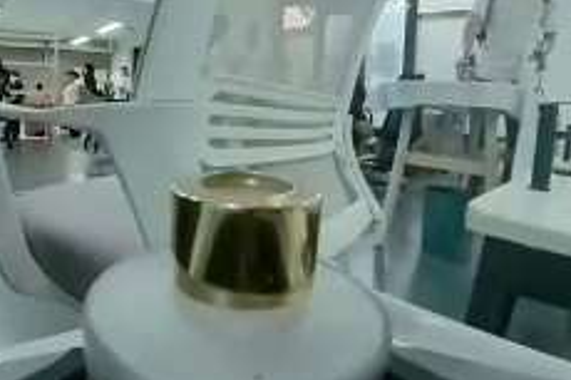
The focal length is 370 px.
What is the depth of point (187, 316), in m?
0.08
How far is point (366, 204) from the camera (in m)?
0.60
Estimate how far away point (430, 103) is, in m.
1.34
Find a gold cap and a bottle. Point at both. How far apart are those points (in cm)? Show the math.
Gold cap: pixel (247, 234), depth ~ 7.8 cm
Bottle: pixel (237, 361), depth ~ 7.2 cm
Offset in the image plane ~ 2.6 cm
Depth offset = 7.8 - 7.2 = 0.6 cm
Straight-line distance = sqrt(offset in the image plane**2 + depth offset**2) = sqrt(2.6**2 + 0.6**2) = 2.7 cm
